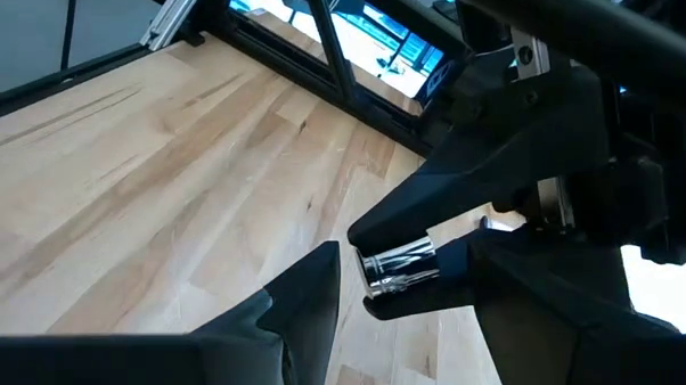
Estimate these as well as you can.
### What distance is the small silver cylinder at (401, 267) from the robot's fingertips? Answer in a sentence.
The gap is 8 mm.

